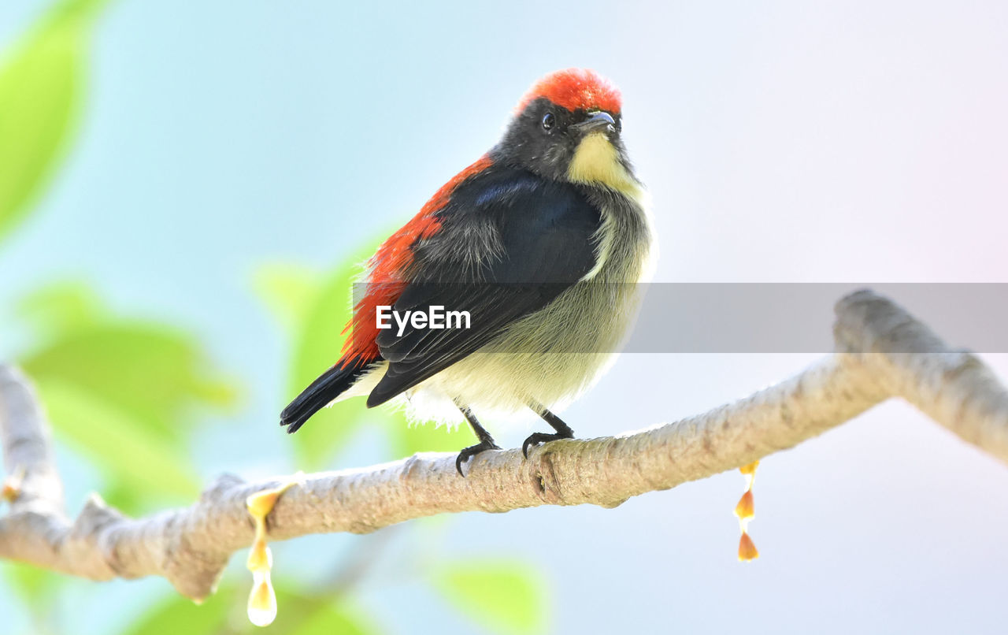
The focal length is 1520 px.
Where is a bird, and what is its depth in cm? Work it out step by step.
Location: (507, 277)
Edge pixels: (292, 432), (622, 117)
Apparent span = sqrt((622 - 292)**2 + (432 - 117)**2) = 456 px
Physical span ~ 7.8 cm
Distance = focal length * physical span / apparent span = 1520 * 7.8 / 456 = 26.0 cm
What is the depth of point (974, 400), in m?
0.174
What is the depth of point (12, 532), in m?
0.289
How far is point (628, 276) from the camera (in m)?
0.266
